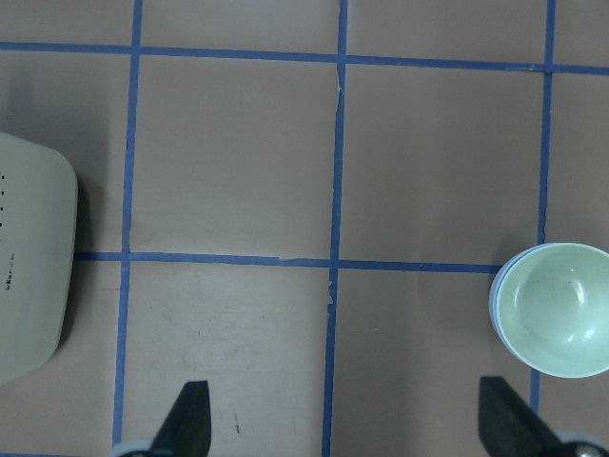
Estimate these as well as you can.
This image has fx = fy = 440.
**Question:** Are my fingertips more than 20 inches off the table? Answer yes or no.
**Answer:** No.

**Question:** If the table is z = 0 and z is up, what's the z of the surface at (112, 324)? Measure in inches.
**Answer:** Around 0.0 inches.

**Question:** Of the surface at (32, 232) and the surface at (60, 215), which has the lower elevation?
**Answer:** The surface at (60, 215).

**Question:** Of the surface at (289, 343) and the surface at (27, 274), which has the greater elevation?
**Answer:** The surface at (27, 274).

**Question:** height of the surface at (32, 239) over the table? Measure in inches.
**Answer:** Around 3.5 inches.

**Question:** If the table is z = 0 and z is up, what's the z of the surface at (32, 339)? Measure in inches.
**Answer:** Around 2.8 inches.

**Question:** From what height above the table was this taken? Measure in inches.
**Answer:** Around 20.3 inches.

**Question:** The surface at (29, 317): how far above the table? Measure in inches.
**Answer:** Around 3.2 inches.

